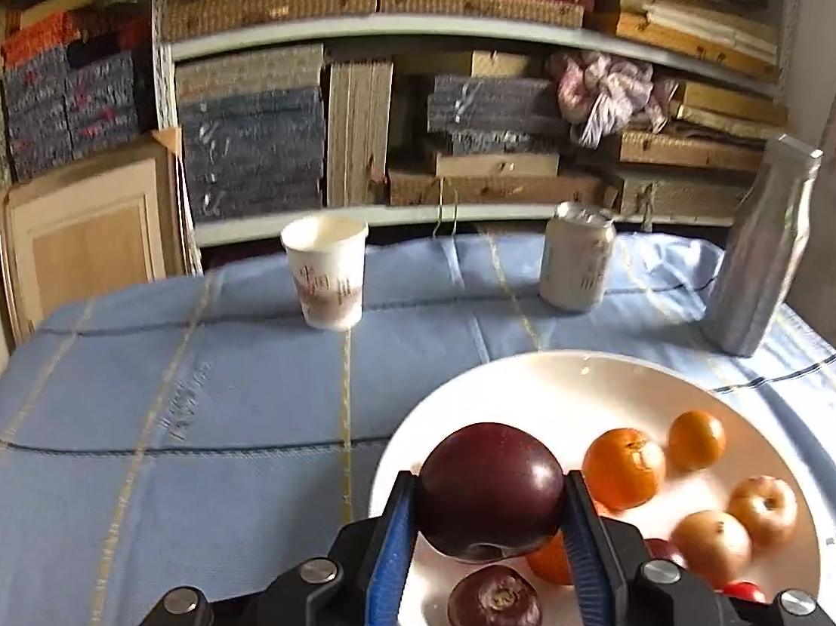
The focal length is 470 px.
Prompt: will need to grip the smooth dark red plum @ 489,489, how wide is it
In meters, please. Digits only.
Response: 0.037

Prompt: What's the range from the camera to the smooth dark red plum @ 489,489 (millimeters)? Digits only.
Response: 108

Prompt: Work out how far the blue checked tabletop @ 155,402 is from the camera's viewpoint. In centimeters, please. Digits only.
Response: 29.8

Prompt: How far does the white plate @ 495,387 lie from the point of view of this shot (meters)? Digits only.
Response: 0.300

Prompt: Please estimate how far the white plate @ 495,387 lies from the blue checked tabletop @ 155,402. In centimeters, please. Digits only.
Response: 26.7

